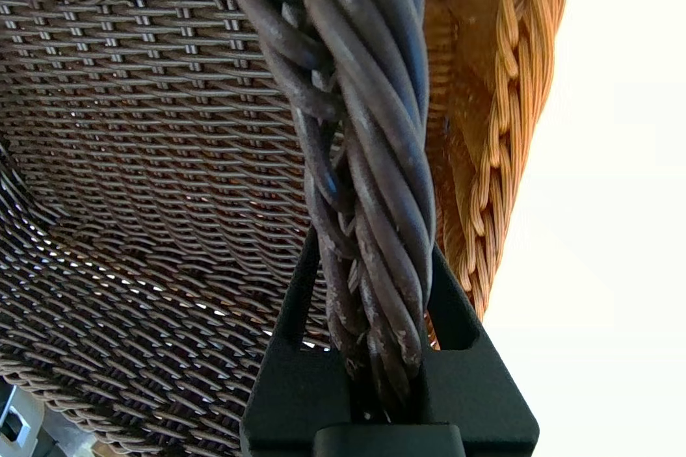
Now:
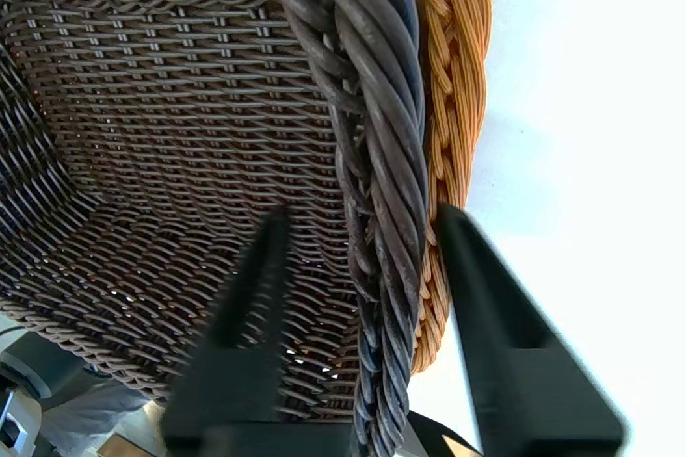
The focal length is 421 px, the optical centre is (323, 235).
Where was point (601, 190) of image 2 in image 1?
[632, 186]
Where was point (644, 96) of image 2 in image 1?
[684, 90]
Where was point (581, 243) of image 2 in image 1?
[608, 241]
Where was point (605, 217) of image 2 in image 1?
[634, 214]
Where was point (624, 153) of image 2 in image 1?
[658, 148]
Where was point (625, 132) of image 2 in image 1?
[661, 127]
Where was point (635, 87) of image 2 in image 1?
[675, 81]
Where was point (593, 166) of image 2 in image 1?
[625, 162]
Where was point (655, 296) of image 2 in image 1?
[682, 296]
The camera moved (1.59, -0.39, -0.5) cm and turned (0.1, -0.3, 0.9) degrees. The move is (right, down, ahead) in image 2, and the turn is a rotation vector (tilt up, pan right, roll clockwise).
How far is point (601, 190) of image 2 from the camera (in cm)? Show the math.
In image 1: (632, 186)
Lens distortion: small
Corrected for the turn = (632, 186) rotated by (-0.1, 0.3, -0.9) degrees = (635, 182)
Disparity in x = 635 − 601 = 34 px
Pixels from centre = 635 − 323 = 312 px
Depth = (focal length × move right − pixels from centre × move ahead) ÷ disparity = (421 × 1.59 − 312 × (-0.5)) ÷ 34 = (669.39 − (-156)) ÷ 34 = 825.39 ÷ 34 = 24.3 cm
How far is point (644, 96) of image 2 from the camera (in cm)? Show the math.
In image 1: (684, 90)
Lens distortion: small
Corrected for the turn = (684, 90) rotated by (-0.1, 0.3, -0.9) degrees = (685, 84)
Disparity in x = 685 − 644 = 41 px
Pixels from centre = 685 − 323 = 362 px
Depth = (focal length × move right − pixels from centre × move ahead) ÷ disparity = (421 × 1.59 − 362 × (-0.5)) ÷ 41 = (669.39 − (-181)) ÷ 41 = 850.39 ÷ 41 = 20.7 cm
